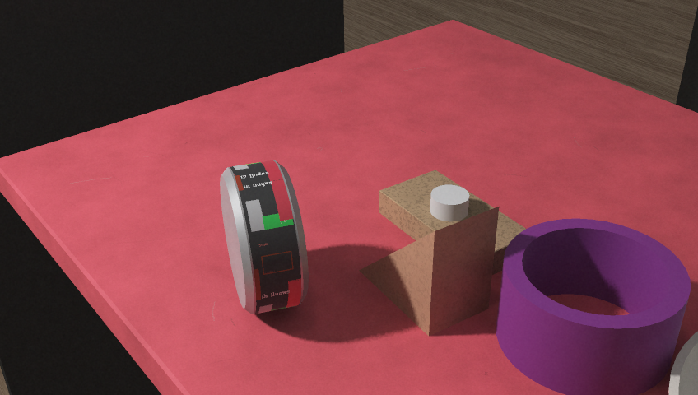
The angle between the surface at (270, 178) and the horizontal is 9°.
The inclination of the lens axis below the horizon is 32°.
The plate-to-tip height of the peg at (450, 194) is 0.5in.
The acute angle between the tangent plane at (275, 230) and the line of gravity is 39°.
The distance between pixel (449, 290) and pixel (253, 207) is 4.6in.
